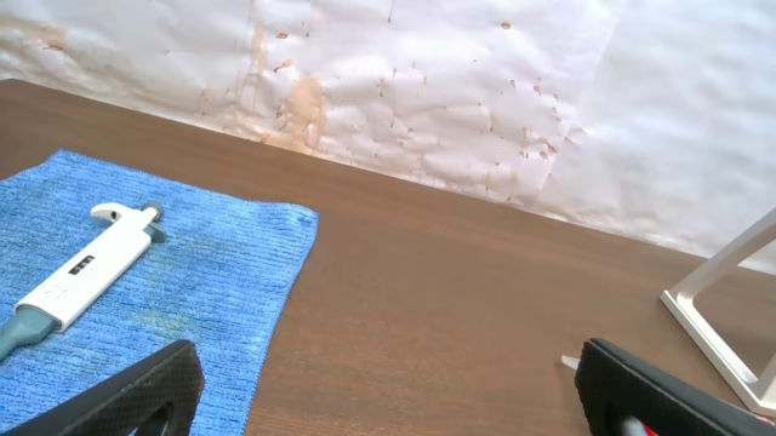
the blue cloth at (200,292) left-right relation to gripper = left
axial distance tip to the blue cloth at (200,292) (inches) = 7.0
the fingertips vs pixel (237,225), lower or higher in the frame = lower
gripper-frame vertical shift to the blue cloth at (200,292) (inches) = down 4.8
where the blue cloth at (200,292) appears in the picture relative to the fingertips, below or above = above
